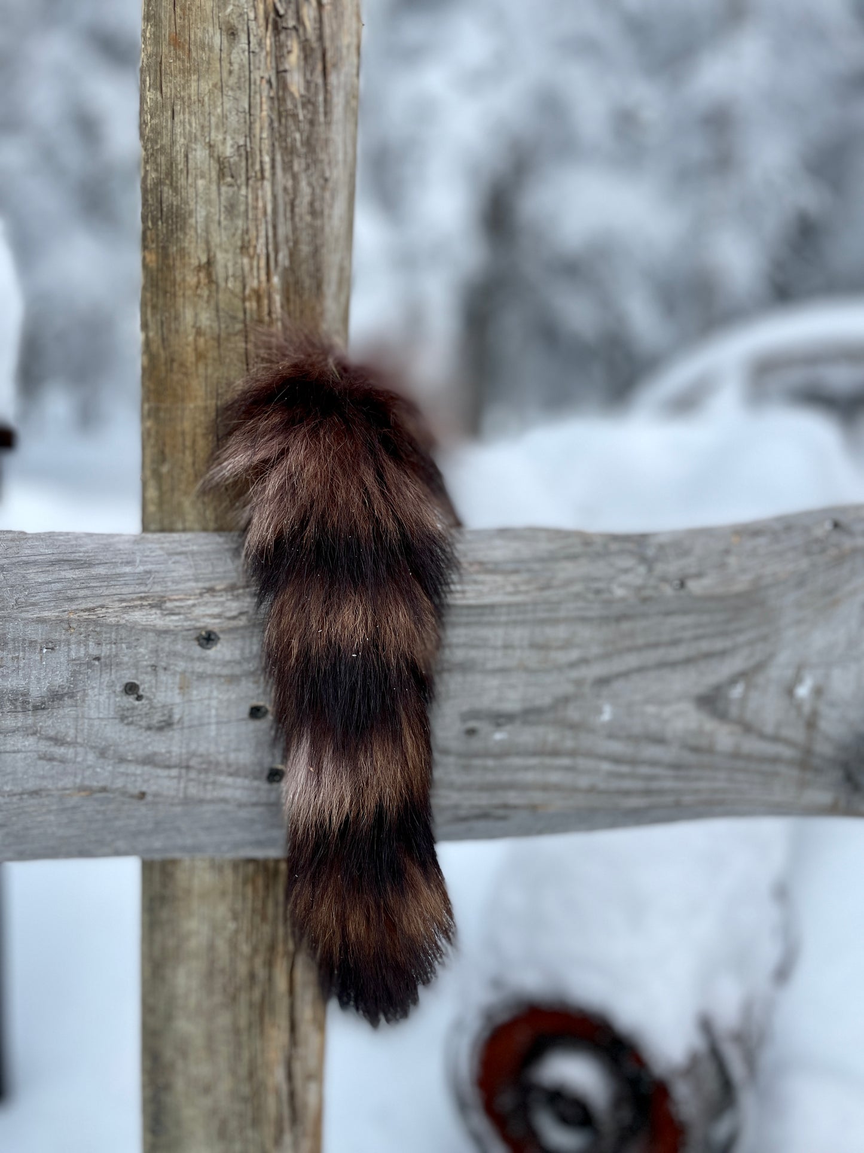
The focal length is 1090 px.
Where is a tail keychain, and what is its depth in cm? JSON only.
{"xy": [348, 656], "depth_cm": 43.1}
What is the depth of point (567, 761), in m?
0.53
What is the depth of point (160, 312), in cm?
49.6
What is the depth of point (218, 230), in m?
0.49
